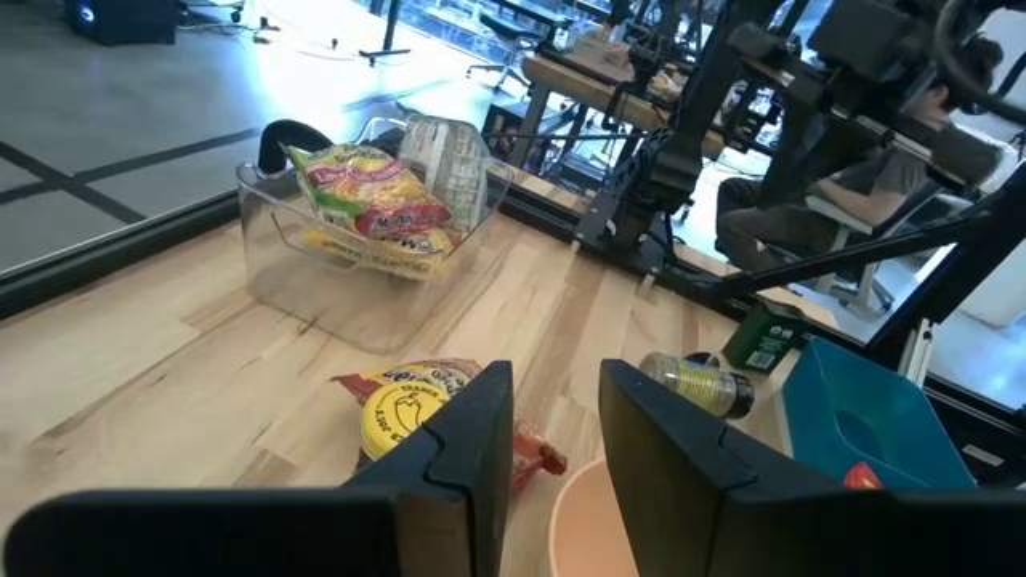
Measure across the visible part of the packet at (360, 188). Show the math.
Actual size ≈ 14.8 cm
Opposite edges: (293, 164), (447, 220)
Size in pixels = √((447 - 293)² + (220 - 164)²) = 164 px
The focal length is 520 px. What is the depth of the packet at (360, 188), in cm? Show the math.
Depth = focal length × actual size / size in pixels = 520 × 14.8 / 164 = 46.9 cm
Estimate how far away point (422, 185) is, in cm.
51.7
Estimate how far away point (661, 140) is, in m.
0.630
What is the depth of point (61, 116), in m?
2.176
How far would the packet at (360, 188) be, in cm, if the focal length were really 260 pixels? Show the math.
Depth = focal length × actual size / size in pixels = 260 × 14.8 / 164 = 23.5 cm
